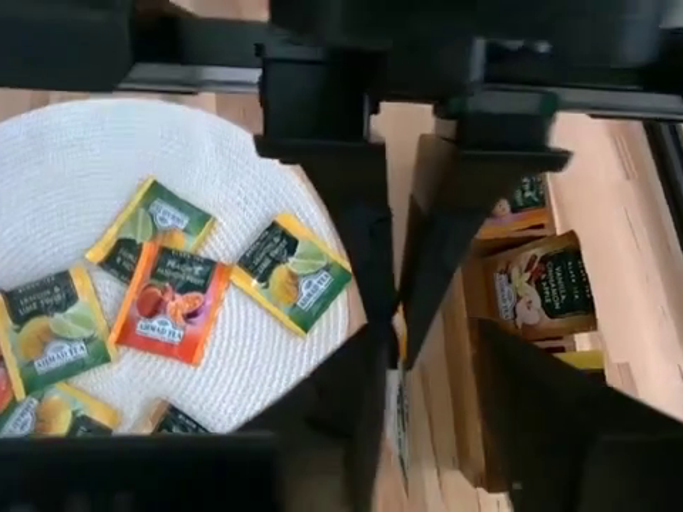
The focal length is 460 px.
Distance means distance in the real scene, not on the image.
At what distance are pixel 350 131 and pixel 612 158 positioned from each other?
0.350 meters

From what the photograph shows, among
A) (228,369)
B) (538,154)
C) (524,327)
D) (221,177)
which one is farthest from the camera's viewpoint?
(221,177)

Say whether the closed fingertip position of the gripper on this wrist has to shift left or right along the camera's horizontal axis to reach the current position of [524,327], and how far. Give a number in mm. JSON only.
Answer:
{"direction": "right", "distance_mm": 103}

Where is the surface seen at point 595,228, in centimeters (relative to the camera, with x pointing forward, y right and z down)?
(35.4, 20.7, -2.3)

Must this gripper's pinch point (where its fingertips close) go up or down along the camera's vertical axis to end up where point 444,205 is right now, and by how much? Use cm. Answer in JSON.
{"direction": "up", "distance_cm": 3.2}

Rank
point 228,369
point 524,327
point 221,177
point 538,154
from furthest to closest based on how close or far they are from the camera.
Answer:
point 221,177 → point 228,369 → point 524,327 → point 538,154

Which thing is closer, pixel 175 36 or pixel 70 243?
pixel 175 36

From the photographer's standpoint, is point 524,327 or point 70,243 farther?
point 70,243

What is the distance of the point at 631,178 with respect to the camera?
363 mm

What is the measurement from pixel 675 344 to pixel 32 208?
507 mm

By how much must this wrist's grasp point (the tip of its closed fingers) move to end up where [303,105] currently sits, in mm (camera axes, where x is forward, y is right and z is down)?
(1, -32, -54)

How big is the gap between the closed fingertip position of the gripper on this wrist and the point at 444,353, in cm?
24.2

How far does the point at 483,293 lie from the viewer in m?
0.336

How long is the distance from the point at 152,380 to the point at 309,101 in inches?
11.48

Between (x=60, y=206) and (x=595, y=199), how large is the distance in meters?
0.425

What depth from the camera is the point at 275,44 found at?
106 millimetres

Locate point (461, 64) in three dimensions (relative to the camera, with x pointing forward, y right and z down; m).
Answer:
(0.095, 0.026, -0.041)

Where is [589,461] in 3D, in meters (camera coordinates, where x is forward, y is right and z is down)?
(0.053, 0.030, 0.025)

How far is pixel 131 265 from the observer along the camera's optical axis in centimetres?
36.0

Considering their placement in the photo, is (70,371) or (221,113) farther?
(221,113)

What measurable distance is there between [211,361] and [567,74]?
301 millimetres

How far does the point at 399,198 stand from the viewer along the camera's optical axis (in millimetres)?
369

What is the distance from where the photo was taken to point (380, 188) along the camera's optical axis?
0.378 ft

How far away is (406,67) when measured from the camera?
0.099 metres

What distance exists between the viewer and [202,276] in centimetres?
35.6

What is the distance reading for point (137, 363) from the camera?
0.345m

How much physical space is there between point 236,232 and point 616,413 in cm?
33.3
